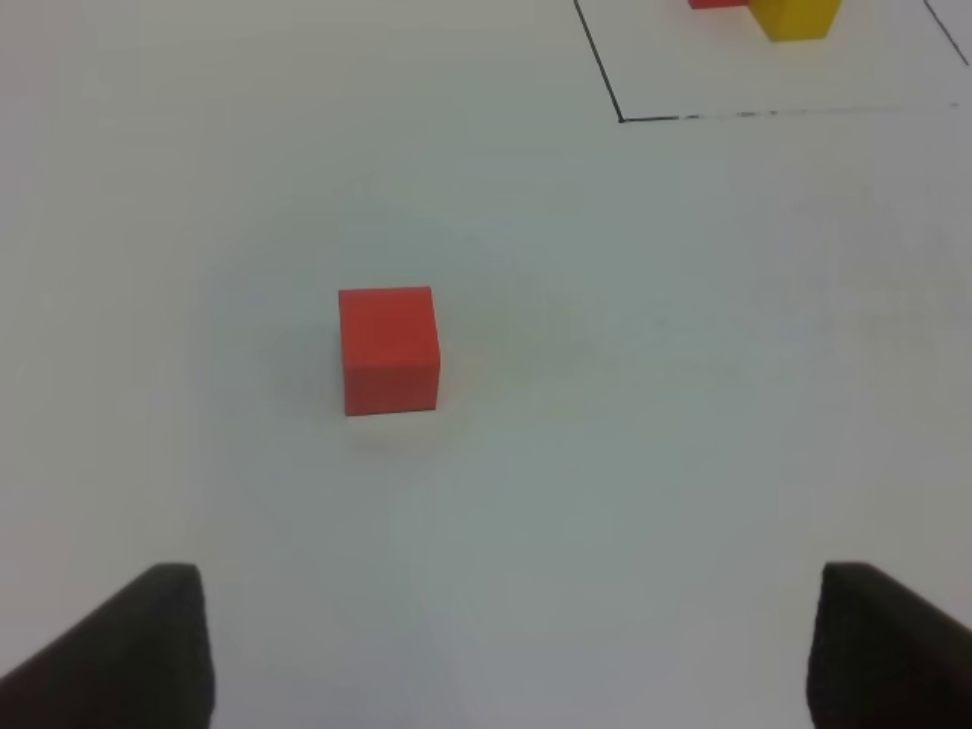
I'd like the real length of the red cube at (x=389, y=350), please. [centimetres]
Roughly 5.3 centimetres at its longest.
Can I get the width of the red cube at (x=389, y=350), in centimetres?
About 3.7 centimetres across.
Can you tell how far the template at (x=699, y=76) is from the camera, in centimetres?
It's 53.5 centimetres away.
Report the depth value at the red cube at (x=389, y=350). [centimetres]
Estimated at 35.4 centimetres.
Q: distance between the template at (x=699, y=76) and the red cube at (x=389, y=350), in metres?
About 0.289 metres apart.
